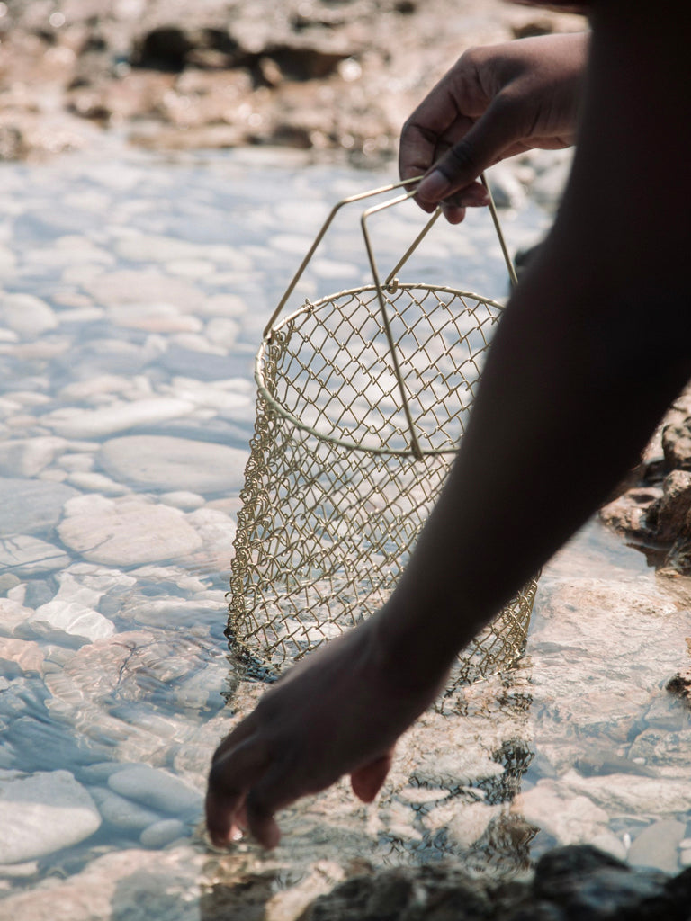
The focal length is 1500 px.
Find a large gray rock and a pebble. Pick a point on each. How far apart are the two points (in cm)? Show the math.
Large gray rock: pixel (174, 463), depth ≈ 140.2 cm
Pebble: pixel (118, 418), depth ≈ 147.7 cm
Offset across the image ≈ 7.7 cm
Depth offset = 147.7 - 140.2 = 7.5 cm
Distance = √(offset across the image² + depth offset²) = √(7.7² + 7.5²) = 10.7 cm
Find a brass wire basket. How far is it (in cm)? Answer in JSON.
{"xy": [354, 457], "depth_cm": 124.7}
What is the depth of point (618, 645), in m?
1.144
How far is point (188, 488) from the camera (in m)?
1.359
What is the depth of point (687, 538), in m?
1.272
